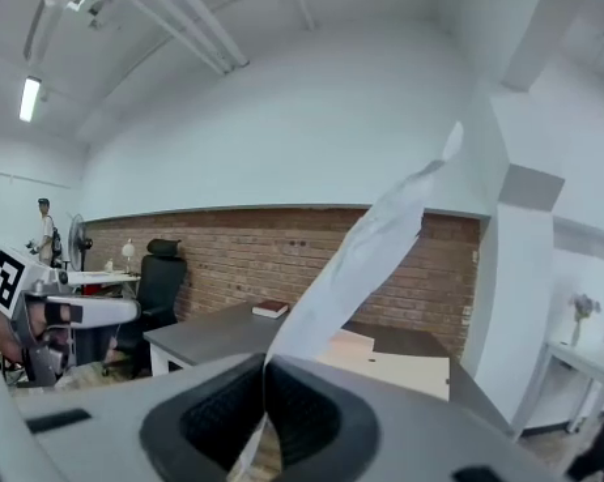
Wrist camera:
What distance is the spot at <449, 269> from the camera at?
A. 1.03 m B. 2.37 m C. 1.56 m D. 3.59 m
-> A.
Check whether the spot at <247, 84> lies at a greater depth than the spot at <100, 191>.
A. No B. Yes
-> A.
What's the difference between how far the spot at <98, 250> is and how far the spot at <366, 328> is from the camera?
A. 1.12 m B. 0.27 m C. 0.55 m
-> A.
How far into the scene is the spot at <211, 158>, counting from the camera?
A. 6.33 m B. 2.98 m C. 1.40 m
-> C.
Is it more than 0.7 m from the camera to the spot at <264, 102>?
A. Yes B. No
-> A.
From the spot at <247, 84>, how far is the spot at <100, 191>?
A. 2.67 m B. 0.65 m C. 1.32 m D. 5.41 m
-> A.
